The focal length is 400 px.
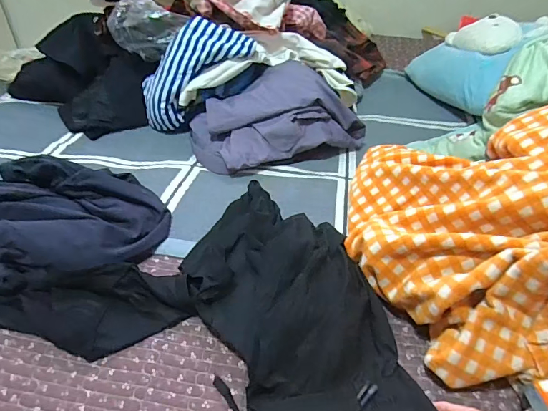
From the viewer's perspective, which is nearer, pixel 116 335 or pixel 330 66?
pixel 116 335

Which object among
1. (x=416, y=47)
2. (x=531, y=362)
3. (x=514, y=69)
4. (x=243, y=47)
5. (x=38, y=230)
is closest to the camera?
(x=531, y=362)

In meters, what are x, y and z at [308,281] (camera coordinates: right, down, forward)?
(0.044, 0.096, 0.500)

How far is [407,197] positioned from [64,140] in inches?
30.71

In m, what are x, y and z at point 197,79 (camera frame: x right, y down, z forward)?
(-0.175, -0.287, 0.905)

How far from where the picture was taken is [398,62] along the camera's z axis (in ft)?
4.297

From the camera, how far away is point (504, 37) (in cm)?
96.7

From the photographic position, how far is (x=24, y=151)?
2.925ft

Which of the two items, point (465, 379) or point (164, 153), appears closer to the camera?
point (465, 379)

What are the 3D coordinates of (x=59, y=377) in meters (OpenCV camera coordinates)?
(-0.268, 0.215, 0.497)

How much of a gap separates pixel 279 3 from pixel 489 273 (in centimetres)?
75.4

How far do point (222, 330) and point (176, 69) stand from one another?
61.9 centimetres

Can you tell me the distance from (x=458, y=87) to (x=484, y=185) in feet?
1.888

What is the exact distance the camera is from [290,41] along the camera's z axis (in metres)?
0.949

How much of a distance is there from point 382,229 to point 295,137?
364 millimetres

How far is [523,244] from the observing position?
0.462 meters

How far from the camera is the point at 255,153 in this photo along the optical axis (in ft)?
2.713

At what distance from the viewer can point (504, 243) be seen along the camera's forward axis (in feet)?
1.530

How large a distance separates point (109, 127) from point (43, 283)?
0.502 m

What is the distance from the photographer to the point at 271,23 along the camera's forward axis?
2.980 ft

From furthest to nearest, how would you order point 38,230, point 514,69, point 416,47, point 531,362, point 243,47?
point 416,47 > point 243,47 > point 514,69 > point 38,230 > point 531,362

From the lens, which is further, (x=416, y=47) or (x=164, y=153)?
(x=416, y=47)

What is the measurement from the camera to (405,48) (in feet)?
4.475
